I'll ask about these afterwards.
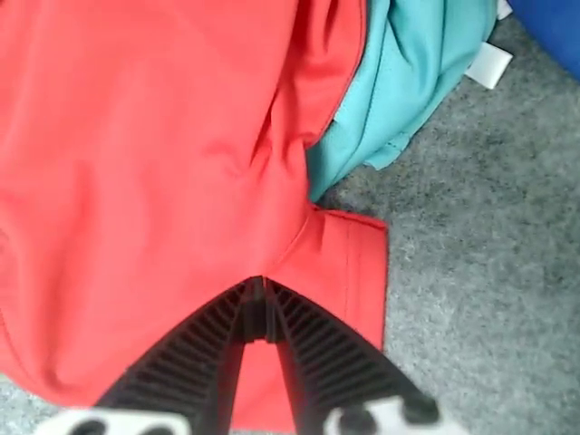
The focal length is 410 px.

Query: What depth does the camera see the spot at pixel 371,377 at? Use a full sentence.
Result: From the look of it, the spot at pixel 371,377 is 0.086 meters from the camera.
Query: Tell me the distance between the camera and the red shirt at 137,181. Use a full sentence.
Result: The red shirt at 137,181 sits 0.165 meters from the camera.
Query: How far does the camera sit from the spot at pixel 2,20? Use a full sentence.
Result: From the look of it, the spot at pixel 2,20 is 0.148 meters from the camera.
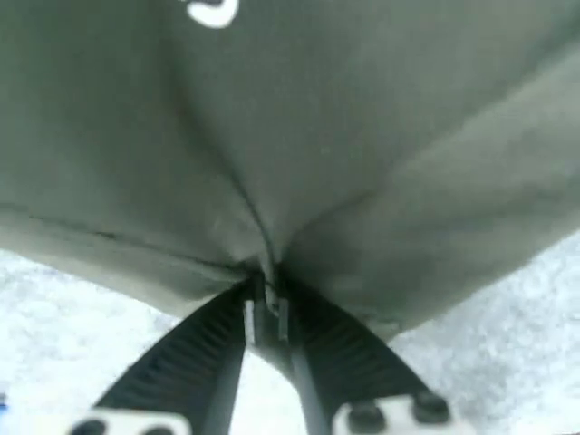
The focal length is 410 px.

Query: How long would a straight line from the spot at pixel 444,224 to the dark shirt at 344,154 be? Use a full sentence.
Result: The distance separating the spot at pixel 444,224 and the dark shirt at 344,154 is roughly 0.041 meters.
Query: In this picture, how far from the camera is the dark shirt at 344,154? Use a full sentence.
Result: The depth at the dark shirt at 344,154 is 0.109 meters.
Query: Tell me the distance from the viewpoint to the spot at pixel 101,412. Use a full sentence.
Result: The spot at pixel 101,412 is at a depth of 0.074 meters.
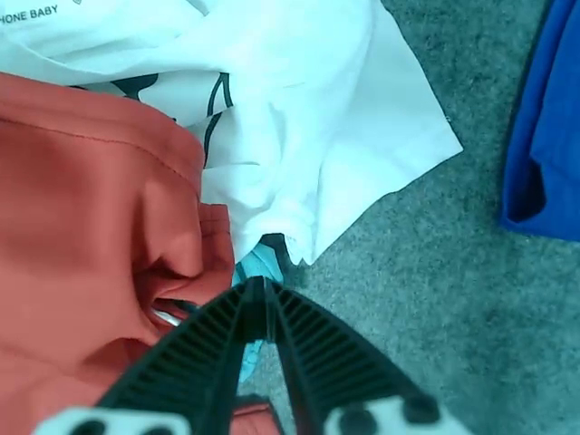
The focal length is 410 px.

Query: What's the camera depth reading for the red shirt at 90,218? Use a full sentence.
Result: The estimated depth of the red shirt at 90,218 from the camera is 0.138 meters.
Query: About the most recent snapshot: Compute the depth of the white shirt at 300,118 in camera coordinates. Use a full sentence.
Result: The white shirt at 300,118 has a depth from the camera of 0.187 meters.
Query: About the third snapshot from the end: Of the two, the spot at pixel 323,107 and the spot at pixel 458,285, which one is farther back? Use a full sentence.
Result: Of the spot at pixel 323,107 and the spot at pixel 458,285, the more remote from the camera is the spot at pixel 458,285.
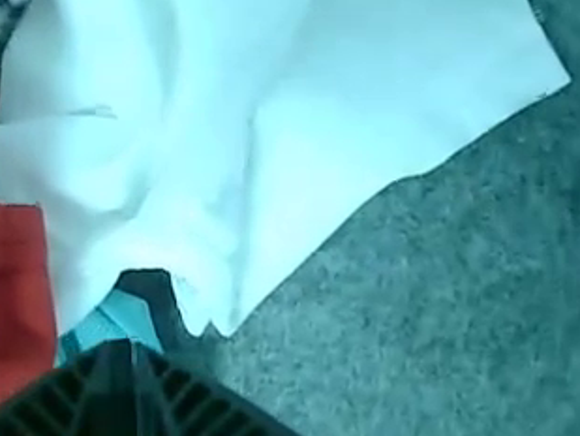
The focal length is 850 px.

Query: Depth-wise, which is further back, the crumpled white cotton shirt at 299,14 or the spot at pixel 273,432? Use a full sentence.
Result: In terms of distance to the camera, between the crumpled white cotton shirt at 299,14 and the spot at pixel 273,432 the larger belongs to the crumpled white cotton shirt at 299,14.
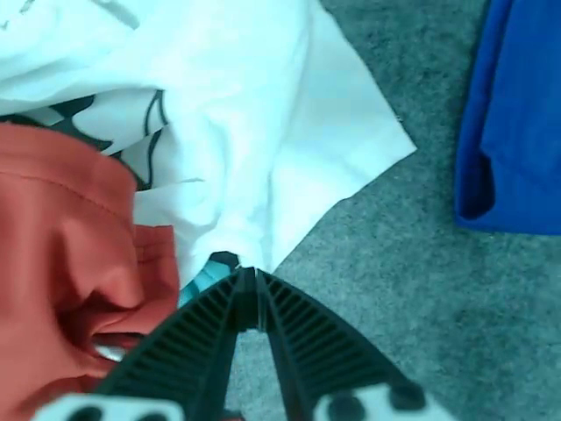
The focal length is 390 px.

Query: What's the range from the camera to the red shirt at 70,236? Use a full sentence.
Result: The camera sees the red shirt at 70,236 at a depth of 0.129 meters.
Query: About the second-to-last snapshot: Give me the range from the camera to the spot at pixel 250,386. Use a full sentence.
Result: The spot at pixel 250,386 lies at roughly 0.208 meters from the camera.
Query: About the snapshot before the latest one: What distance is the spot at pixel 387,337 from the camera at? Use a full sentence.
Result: In camera coordinates, the spot at pixel 387,337 has a depth of 0.208 meters.
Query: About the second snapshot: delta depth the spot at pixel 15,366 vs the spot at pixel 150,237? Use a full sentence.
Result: The distance from the camera to the spot at pixel 15,366 minus the distance to the spot at pixel 150,237 comes out to 0.030 meters.
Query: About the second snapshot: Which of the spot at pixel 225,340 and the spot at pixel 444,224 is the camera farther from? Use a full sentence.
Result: As for the spot at pixel 225,340 and the spot at pixel 444,224, the farther away is the spot at pixel 444,224.
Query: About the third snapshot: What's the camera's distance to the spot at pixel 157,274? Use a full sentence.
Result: The z-distance from the camera to the spot at pixel 157,274 is 0.161 meters.
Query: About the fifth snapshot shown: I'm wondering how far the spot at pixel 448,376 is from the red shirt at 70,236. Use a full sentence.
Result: The straight-line distance between the red shirt at 70,236 and the spot at pixel 448,376 is 0.201 meters.
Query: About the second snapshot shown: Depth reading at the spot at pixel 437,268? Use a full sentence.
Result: The estimated depth of the spot at pixel 437,268 from the camera is 0.134 meters.
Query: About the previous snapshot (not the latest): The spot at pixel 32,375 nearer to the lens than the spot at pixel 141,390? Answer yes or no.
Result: no
